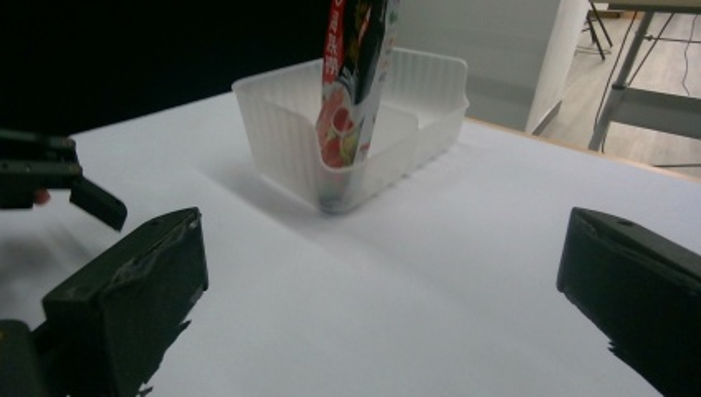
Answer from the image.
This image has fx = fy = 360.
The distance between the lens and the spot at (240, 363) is 20.9 centimeters.
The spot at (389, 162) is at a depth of 32.3 centimeters.
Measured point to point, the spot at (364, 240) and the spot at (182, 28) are 100.9 centimeters apart.
